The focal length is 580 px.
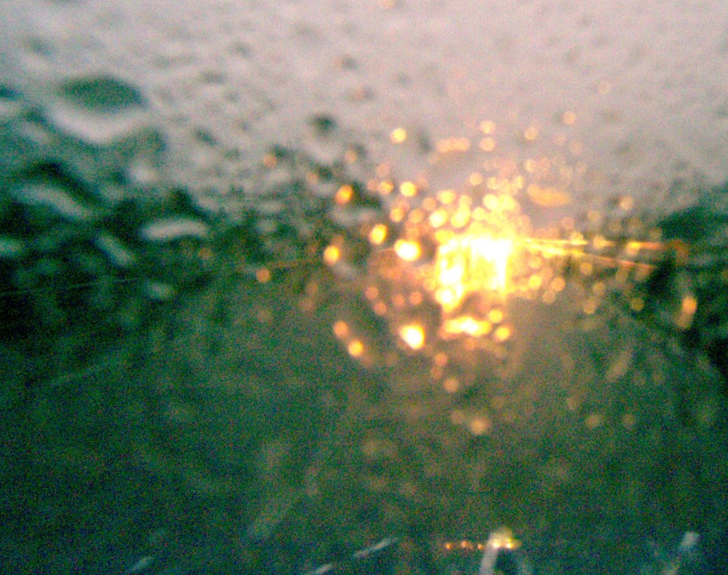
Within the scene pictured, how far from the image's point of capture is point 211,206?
3322 cm

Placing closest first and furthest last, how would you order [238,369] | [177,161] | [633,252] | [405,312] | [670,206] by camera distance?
[238,369], [405,312], [633,252], [177,161], [670,206]

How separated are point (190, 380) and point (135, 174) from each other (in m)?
20.5

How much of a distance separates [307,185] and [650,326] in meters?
46.8

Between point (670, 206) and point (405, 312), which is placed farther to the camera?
point (670, 206)

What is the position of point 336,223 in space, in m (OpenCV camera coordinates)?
(-1.83, -5.23, 48.64)

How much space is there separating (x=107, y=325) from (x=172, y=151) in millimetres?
13351

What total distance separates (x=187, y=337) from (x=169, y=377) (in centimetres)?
354

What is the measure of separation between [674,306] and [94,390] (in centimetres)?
1006

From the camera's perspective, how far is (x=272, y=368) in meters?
8.30

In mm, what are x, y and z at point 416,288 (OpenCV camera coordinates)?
(1806, 24, 18898)

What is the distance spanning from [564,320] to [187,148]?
22865 millimetres

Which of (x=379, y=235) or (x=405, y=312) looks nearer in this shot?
(x=405, y=312)

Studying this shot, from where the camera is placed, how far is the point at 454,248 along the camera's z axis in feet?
143

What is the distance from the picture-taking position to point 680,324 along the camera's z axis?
890cm

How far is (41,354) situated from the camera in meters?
10.8

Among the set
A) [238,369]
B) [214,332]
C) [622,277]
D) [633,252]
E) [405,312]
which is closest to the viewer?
[238,369]

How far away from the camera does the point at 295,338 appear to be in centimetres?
1047

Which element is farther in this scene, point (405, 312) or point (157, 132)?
point (157, 132)

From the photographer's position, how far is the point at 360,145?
50.1 metres

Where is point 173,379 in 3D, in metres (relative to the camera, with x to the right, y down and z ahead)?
(-2.23, 1.11, 8.06)

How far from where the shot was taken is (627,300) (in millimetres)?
12622

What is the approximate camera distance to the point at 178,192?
77.6ft
